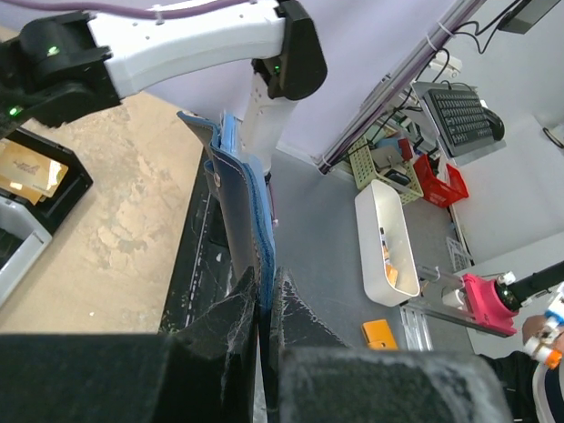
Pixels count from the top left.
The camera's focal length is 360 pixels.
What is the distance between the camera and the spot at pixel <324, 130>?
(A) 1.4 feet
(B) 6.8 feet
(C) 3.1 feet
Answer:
C
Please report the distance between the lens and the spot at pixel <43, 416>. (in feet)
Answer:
0.1 feet.
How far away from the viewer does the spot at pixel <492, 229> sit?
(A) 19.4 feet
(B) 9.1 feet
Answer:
B
